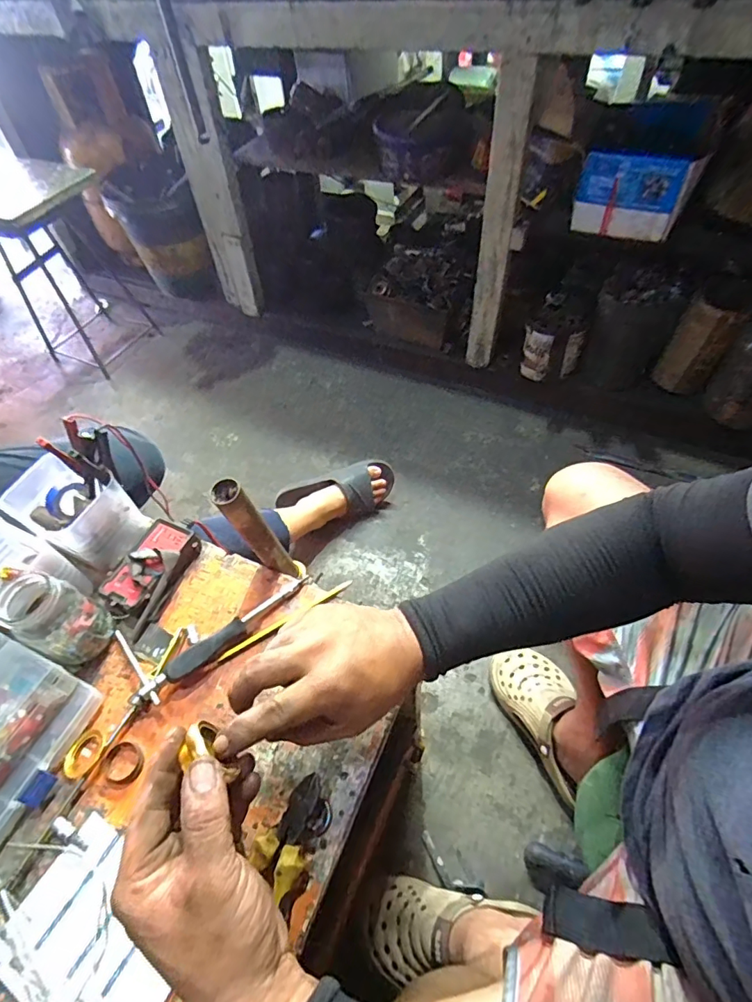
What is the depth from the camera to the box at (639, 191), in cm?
94.2
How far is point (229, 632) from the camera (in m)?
0.49
